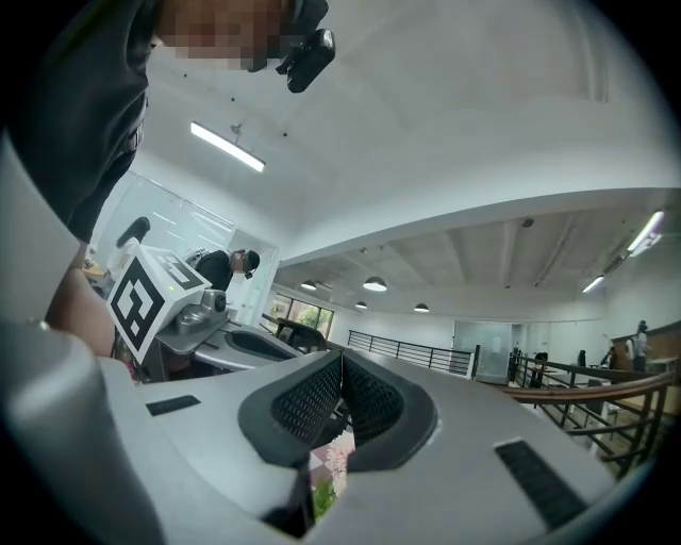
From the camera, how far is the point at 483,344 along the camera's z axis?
3.915 metres

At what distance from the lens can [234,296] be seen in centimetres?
327.9

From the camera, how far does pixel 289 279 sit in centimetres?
513.8

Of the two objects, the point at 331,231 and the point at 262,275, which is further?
the point at 262,275

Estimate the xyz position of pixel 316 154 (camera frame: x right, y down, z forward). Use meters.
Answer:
(-0.412, -1.920, 2.297)

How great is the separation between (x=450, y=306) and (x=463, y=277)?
1.066 m

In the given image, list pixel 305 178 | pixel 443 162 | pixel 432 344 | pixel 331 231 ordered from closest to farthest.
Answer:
pixel 443 162, pixel 331 231, pixel 305 178, pixel 432 344

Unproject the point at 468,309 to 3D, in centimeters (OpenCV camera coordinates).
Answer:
(404.5, 121.4, 425.6)

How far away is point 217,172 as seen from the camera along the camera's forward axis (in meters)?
2.646

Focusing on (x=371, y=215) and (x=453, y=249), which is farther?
(x=453, y=249)

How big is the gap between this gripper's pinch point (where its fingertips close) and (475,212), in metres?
1.405

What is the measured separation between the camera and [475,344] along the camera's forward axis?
13.452 feet

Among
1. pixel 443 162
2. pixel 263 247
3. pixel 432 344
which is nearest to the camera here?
pixel 443 162

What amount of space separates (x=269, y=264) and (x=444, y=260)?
4.167 meters

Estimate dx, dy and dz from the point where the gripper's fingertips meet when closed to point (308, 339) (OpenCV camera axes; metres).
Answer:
(-0.150, 0.265, 0.604)

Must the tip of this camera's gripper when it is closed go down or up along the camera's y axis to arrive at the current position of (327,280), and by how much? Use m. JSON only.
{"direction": "down", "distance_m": 0.274}

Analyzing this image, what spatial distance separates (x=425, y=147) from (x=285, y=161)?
7.527 feet

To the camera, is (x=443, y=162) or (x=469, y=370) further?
(x=469, y=370)

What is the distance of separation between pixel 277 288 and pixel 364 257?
2.951 m

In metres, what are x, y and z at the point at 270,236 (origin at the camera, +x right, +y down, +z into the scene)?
(-1.473, -0.714, 3.146)

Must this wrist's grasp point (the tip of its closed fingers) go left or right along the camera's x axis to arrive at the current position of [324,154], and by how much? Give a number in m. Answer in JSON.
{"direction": "left", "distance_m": 0.278}

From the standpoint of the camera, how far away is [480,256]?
3191mm

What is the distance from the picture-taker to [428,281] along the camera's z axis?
15.946 ft

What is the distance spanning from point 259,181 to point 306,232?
158.5 centimetres

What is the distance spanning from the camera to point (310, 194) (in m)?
3.094

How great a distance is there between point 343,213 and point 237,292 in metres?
2.981

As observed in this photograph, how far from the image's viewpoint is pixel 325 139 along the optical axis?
203.7 centimetres
